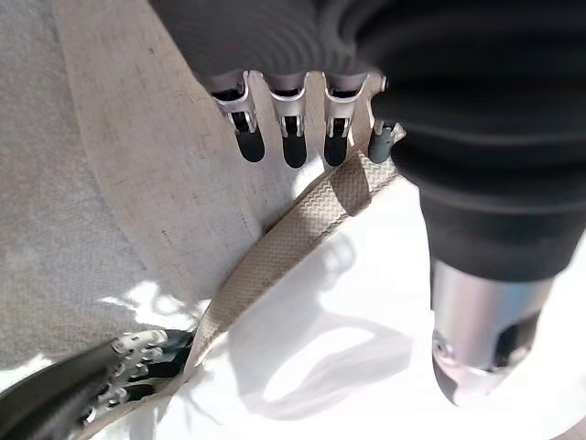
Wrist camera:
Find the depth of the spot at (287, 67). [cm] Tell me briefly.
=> The camera is separated from the spot at (287, 67) by 8.2 centimeters.
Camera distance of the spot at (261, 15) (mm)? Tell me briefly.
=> The distance from the camera to the spot at (261, 15) is 68 millimeters.
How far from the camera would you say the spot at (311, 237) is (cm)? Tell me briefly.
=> Seen from the camera, the spot at (311, 237) lies at a depth of 23.0 centimeters.
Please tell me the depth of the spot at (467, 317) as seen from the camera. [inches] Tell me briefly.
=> From the viewpoint of this photo, the spot at (467, 317) is 3.6 inches away.
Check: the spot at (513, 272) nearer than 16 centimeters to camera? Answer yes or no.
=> Yes.
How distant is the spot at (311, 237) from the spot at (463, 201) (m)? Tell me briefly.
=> Taking depth into account, the spot at (463, 201) and the spot at (311, 237) are 0.165 meters apart.
